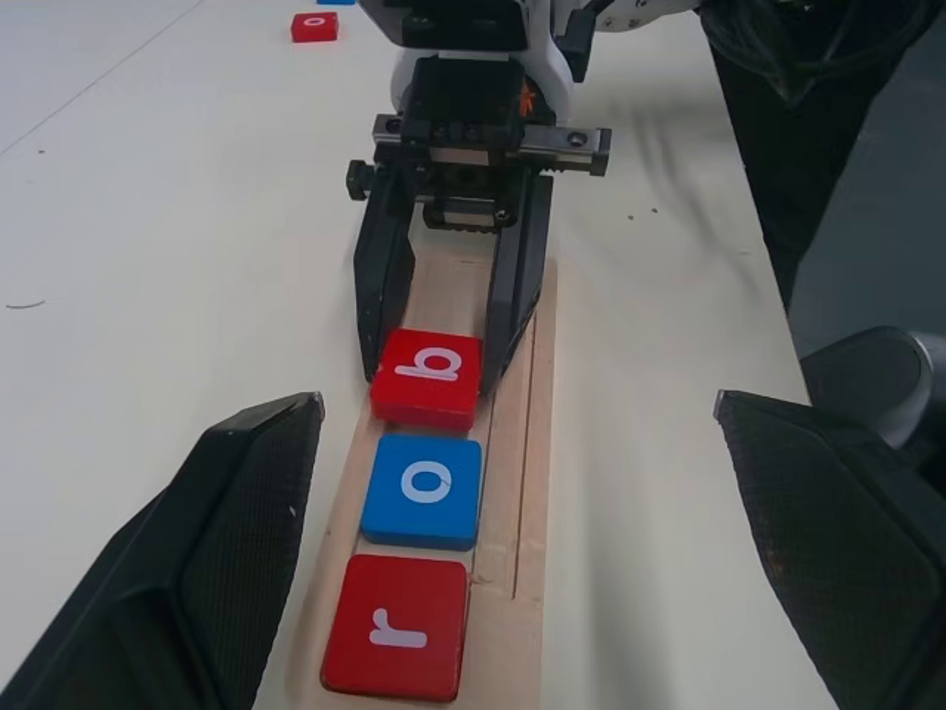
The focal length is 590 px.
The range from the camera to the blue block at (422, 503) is 15.6 centimeters.
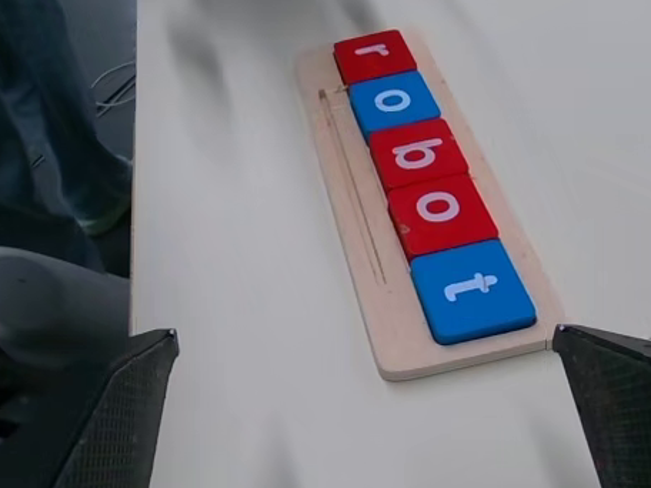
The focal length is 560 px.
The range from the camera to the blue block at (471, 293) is 17.6 centimeters.
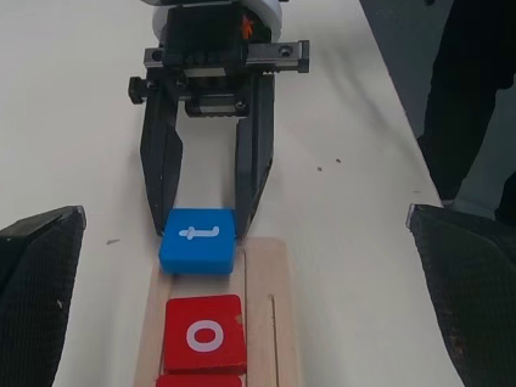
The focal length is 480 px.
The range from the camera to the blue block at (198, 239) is 21.0 centimeters.
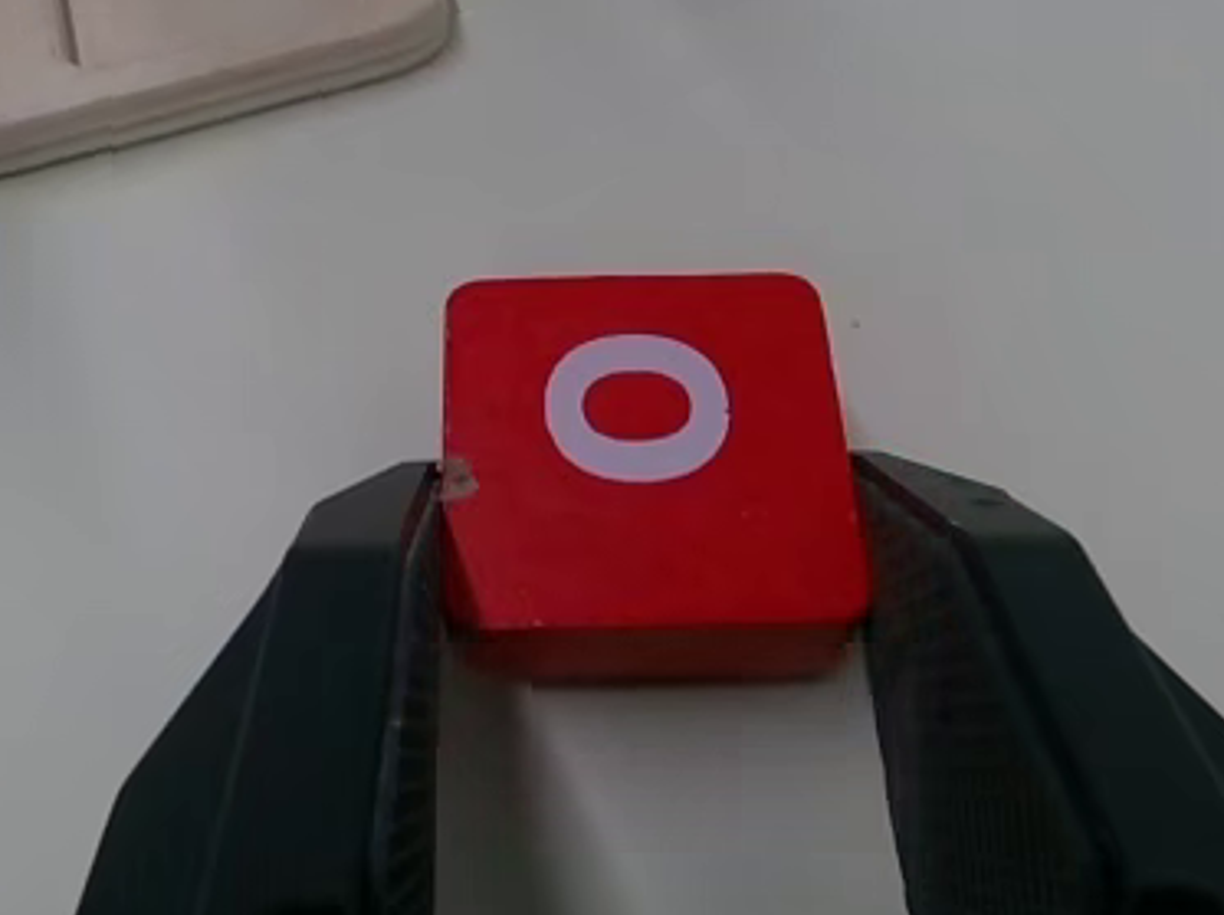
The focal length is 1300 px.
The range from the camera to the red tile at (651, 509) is 9.5 centimeters.
